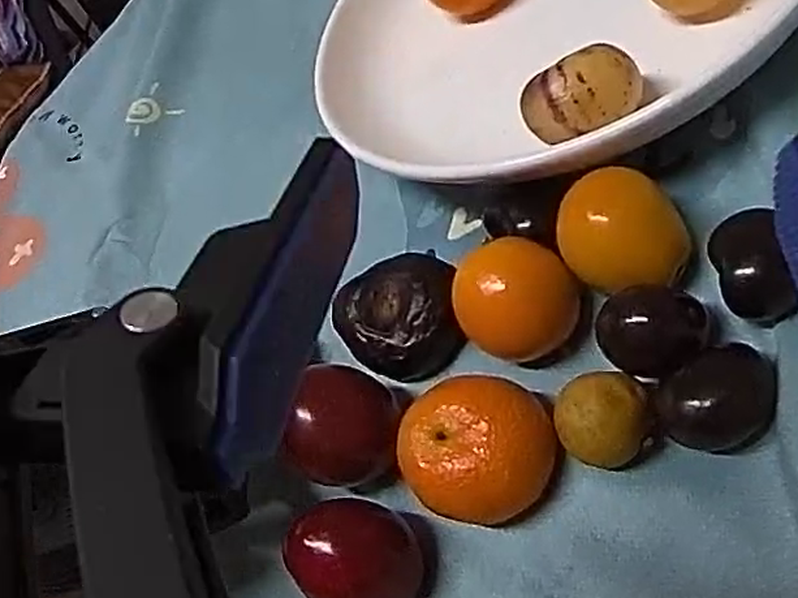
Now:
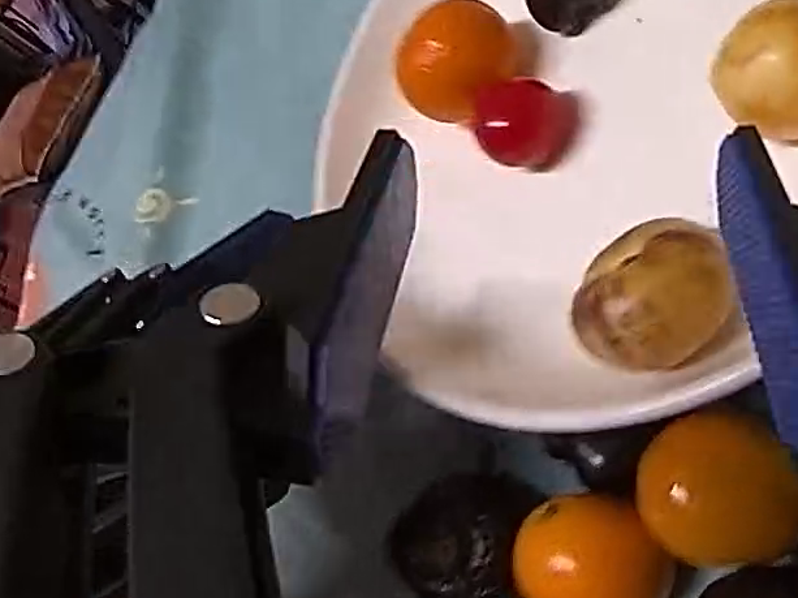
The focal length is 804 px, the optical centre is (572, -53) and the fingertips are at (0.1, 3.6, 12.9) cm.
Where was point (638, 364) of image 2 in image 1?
[569, 128]
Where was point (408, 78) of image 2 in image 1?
out of view
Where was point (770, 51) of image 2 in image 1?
out of view
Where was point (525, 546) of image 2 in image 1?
[461, 277]
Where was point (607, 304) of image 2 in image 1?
[550, 81]
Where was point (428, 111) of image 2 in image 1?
out of view
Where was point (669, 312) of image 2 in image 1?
[595, 82]
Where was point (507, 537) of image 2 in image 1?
[444, 286]
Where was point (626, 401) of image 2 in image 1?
[557, 149]
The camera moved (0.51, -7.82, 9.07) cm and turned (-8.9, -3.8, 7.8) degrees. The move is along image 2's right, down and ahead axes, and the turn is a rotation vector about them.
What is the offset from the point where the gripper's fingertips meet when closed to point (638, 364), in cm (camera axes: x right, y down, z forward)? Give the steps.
Match in image 1: (569, 128)
Lens distortion: too large to triangulate
Depth by eye ≈ 16.7 cm
Right of the camera ≈ 1.5 cm
Down from the camera ≈ 9.6 cm
Offset = (right, down, depth) − fingertips = (1.5, 9.6, 16.7) − (0.1, 3.6, 12.9) = (1.4, 6.0, 3.8) cm
Between the fingers? no
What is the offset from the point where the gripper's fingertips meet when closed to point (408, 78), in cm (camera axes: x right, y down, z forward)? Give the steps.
Match in image 1: out of view, so can't triangulate
Depth by eye ≈ 28.1 cm
Right of the camera ≈ -5.9 cm
Down from the camera ≈ 4.7 cm
Offset = (right, down, depth) − fingertips = (-5.9, 4.7, 28.1) − (0.1, 3.6, 12.9) = (-6.0, 1.1, 15.2) cm
Between the fingers? no
